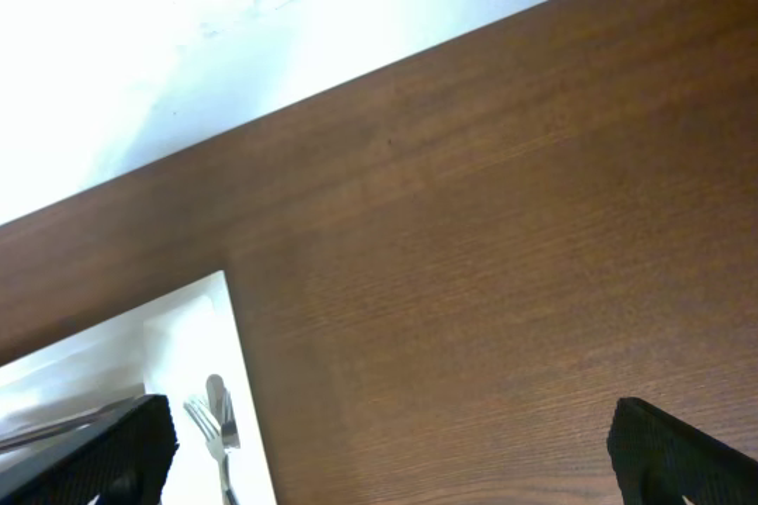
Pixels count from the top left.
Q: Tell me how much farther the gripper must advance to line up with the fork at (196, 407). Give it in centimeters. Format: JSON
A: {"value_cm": 24.4}
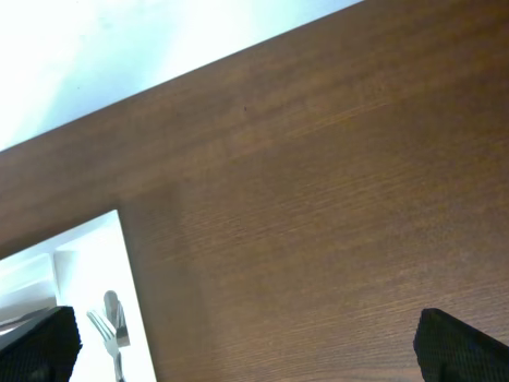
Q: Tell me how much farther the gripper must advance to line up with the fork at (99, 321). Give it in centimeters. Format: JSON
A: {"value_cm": 24.0}
